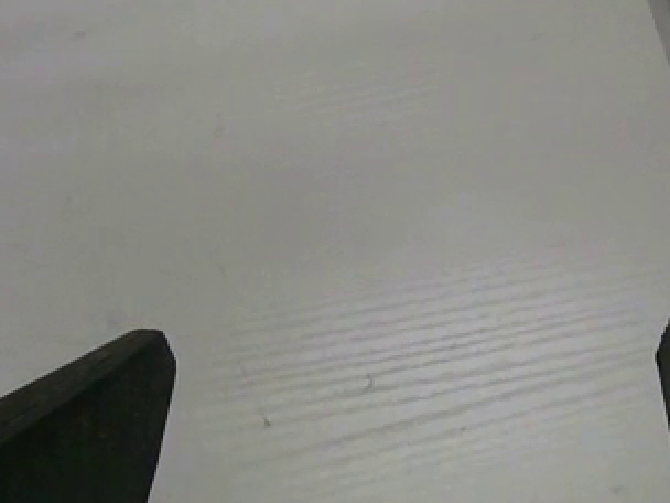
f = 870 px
1. What's the camera depth reading for the surface at x=589, y=140?
roughly 0.322 m
2. Find the distance between the surface at x=571, y=221 and the camera.
roughly 0.313 m
3. quick q: the surface at x=62, y=303 under 0.2 m from the cam?
no
